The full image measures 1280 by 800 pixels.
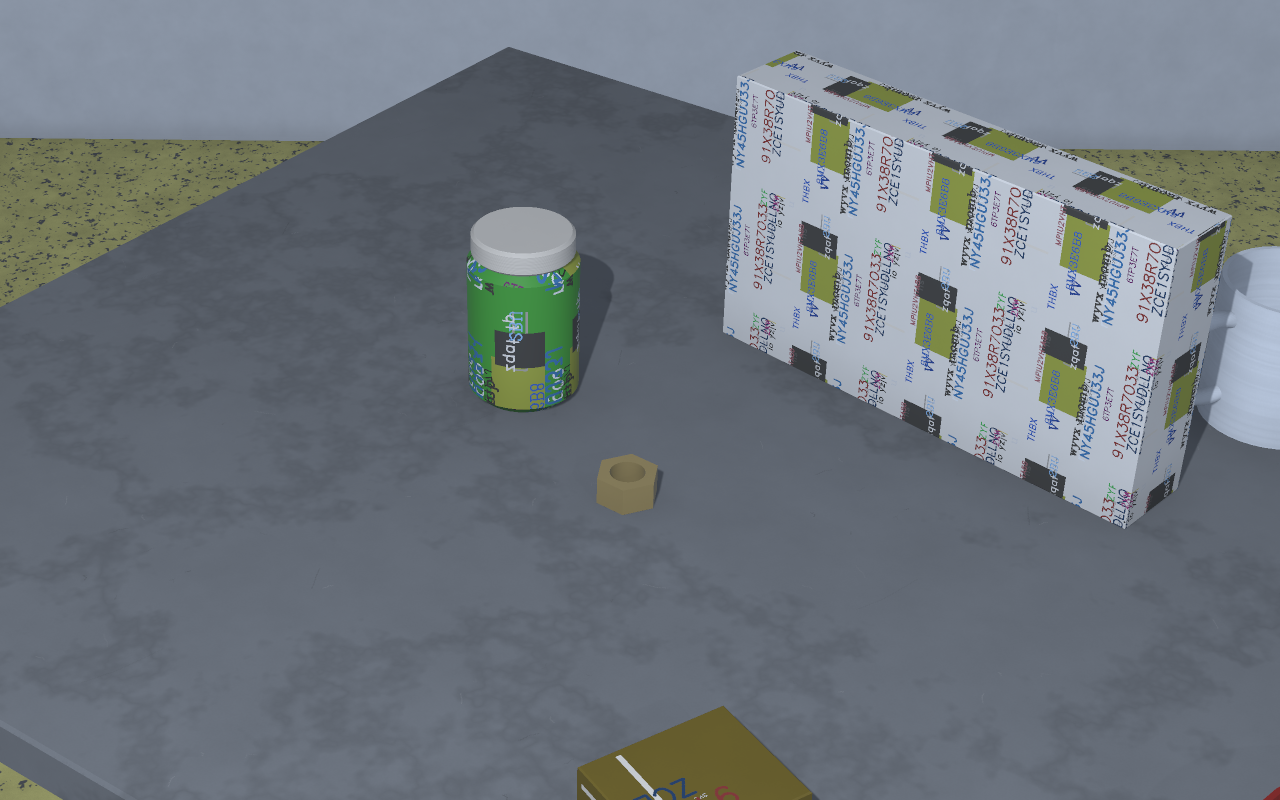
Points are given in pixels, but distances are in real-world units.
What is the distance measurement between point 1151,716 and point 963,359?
10.05 inches

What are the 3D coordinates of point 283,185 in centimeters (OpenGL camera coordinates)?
(-25.5, 15.4, -150.4)

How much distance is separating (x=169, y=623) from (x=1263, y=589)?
582mm

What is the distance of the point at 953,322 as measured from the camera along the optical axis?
1.21m

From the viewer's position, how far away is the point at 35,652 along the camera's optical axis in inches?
41.89

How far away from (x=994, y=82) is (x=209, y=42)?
119.5 centimetres

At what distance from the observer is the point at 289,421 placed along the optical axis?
1.25 meters

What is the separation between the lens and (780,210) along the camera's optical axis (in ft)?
4.16

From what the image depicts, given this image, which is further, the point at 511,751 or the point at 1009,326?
the point at 1009,326

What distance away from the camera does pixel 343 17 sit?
3.14m

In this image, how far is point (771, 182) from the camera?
1265 mm

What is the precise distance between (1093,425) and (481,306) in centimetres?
35.6

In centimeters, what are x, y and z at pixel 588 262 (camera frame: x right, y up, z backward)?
(-3.5, 9.3, -142.1)

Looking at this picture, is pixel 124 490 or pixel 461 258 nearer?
pixel 124 490

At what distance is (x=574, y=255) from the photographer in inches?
48.38

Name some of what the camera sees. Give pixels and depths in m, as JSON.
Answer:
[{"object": "nut", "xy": [627, 484], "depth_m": 1.173}, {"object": "mug", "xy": [1245, 351], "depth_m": 1.230}]

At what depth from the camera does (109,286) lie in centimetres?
137.7

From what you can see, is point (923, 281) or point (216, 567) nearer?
point (216, 567)
